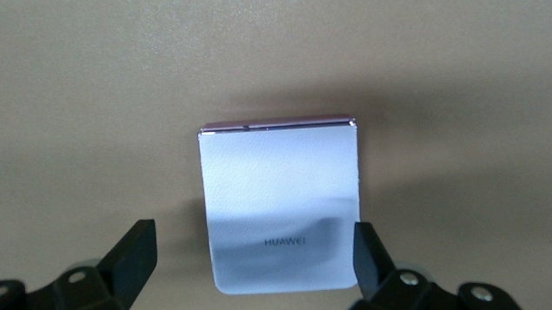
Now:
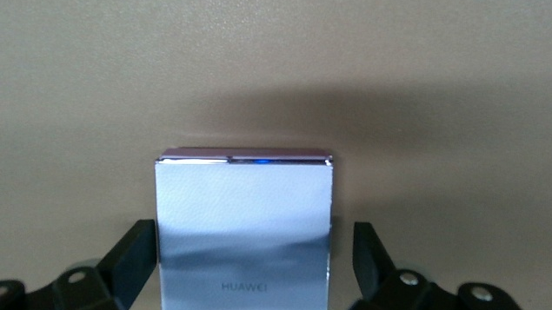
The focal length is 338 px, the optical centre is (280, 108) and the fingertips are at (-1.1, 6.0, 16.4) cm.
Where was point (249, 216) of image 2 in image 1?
[285, 176]
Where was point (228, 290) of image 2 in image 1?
[270, 245]
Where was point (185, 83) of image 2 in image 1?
[220, 65]
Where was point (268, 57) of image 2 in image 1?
[291, 36]
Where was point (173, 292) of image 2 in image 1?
[221, 258]
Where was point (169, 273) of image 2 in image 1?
[217, 241]
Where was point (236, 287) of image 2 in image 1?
[278, 242]
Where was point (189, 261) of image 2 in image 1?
[233, 229]
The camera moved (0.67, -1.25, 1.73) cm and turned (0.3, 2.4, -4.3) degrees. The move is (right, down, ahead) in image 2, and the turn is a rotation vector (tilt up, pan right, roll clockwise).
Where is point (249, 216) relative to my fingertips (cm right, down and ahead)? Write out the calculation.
In image 1: (285, 176)
Lens distortion: small
Corrected for the turn = (285, 176) rotated by (-0.3, -2.4, 4.3) degrees = (266, 178)
Shift in y = 178 − 216 = -38 px
Pixels from centre = 178 − 108 = 70 px
Depth = (focal length × move down − pixels from centre × move ahead) / shift = (338 × (-1.25) − 70 × 1.73) / (-38) = (-422.5 − 121.1) / (-38) = -543.6 / (-38) = 14.3 cm
Right of the camera = (x − centre x) × depth / focal length = (249 − 280) × 14.3 / 338 = -1.3 cm
Down from the camera = (y − centre y) × depth / focal length = (216 − 108) × 14.3 / 338 = 4.6 cm
From the fingertips = (right, down, depth) − fingertips = (-1.3, 4.6, 14.3) − (-1.1, 6.0, 16.4) = (-0.2, -1.4, -2.1) cm
If I closed now, would that point be between the fingertips? maybe
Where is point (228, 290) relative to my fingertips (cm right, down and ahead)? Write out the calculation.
In image 1: (270, 245)
Lens distortion: small
Corrected for the turn = (270, 245) rotated by (-0.3, -2.4, 4.3) degrees = (245, 246)
Shift in y = 246 − 290 = -44 px
Pixels from centre = 246 − 108 = 138 px
Depth = (focal length × move down − pixels from centre × move ahead) / shift = (338 × (-1.25) − 138 × 1.73) / (-44) = (-422.5 − 238.74) / (-44) = -661.24 / (-44) = 15.0 cm
Right of the camera = (x − centre x) × depth / focal length = (228 − 280) × 15.0 / 338 = -2.3 cm
Down from the camera = (y − centre y) × depth / focal length = (290 − 108) × 15.0 / 338 = 8.1 cm
From the fingertips = (right, down, depth) − fingertips = (-2.3, 8.1, 15.0) − (-1.1, 6.0, 16.4) = (-1.2, 2.1, -1.4) cm
If I closed now, would that point be between the fingertips? no
